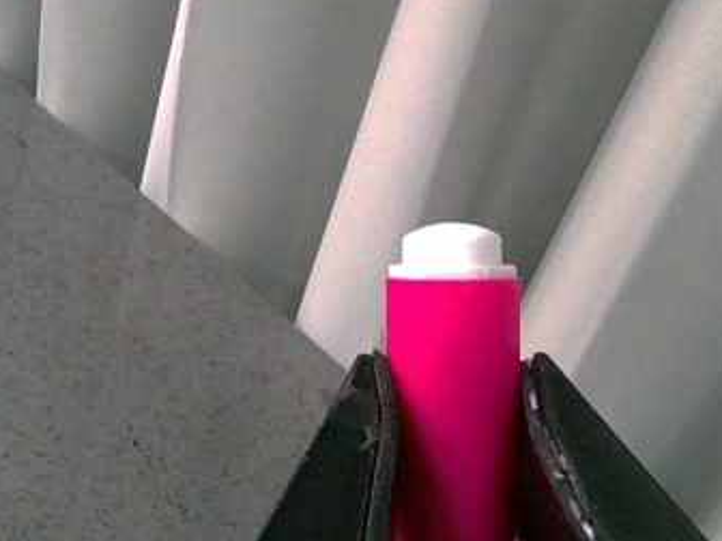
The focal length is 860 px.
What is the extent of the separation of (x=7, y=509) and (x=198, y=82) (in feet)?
0.789

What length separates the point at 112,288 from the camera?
1.568ft

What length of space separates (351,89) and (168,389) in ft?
0.592

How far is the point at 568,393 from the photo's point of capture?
8.9 centimetres

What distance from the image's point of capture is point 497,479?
85 millimetres

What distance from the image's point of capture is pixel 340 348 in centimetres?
48.1

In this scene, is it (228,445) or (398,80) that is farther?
(228,445)

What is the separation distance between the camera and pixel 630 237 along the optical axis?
335mm

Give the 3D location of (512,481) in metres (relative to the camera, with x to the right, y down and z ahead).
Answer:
(0.014, 0.019, 0.079)

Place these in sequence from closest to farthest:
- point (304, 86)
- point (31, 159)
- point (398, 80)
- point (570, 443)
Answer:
point (570, 443) < point (398, 80) < point (304, 86) < point (31, 159)

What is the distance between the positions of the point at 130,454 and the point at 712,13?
30.2cm

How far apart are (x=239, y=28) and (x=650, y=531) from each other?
0.414 m

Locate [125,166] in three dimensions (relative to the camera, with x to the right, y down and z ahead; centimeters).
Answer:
(-16.4, -7.3, 59.3)

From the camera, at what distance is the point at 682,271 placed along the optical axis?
13.44 inches

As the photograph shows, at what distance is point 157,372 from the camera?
43.9 centimetres

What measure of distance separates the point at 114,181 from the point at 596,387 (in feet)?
1.098

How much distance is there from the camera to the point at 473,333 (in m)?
0.089

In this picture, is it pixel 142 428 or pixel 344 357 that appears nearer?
pixel 142 428

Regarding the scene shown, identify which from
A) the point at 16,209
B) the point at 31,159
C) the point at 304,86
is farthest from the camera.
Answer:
the point at 31,159

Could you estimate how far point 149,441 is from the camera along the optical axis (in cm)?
40.3

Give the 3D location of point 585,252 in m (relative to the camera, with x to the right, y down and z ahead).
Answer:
(0.093, -0.008, 0.355)

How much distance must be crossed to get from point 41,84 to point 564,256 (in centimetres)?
40.4

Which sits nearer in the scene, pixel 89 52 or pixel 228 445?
pixel 228 445
